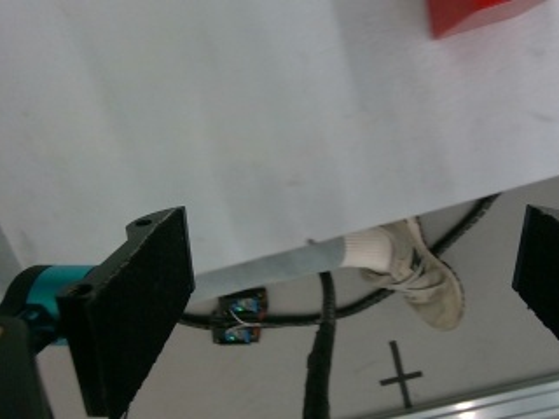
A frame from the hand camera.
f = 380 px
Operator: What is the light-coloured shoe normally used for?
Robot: Protecting the foot when walking
Operator: Which one is deeper in the image, the point at x=82, y=217 or the point at x=418, y=343?
Robot: point at x=418, y=343
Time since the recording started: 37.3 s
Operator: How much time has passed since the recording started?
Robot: 37.3 seconds have passed since the recording started.
Operator: Need depth of the point at x=289, y=304 from the camera. (Unit: inches) Round it. Leave out the unit.
Robot: 28
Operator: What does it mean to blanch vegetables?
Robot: Boil briefly, then cool in ice water
Operator: Range to the shoe at x=414, y=269, in inches? Round it. Leave out the unit.
Robot: 22
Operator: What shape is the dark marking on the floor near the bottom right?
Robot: A cross or plus sign
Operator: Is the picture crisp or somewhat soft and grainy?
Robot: Somewhat soft and grainy
